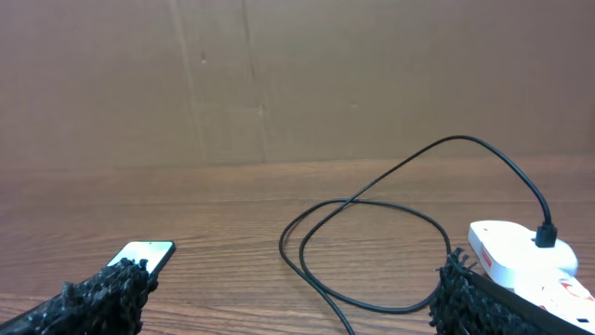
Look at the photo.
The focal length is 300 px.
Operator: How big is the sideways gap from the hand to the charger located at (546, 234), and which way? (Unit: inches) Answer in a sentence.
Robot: To line the gripper up with the charger located at (546, 234), it needs to move 8.8 in right.
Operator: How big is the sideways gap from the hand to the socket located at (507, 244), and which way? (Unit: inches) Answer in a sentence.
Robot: To line the gripper up with the socket located at (507, 244), it needs to move 7.8 in right.
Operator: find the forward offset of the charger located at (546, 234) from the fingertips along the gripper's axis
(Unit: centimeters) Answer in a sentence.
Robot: Counting only the direction the gripper points, the charger located at (546, 234) is ahead of the jaw tips by 14.7 cm.
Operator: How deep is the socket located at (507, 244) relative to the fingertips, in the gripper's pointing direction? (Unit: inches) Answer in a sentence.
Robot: The axial distance from the jaws to the socket located at (507, 244) is 6.1 in.
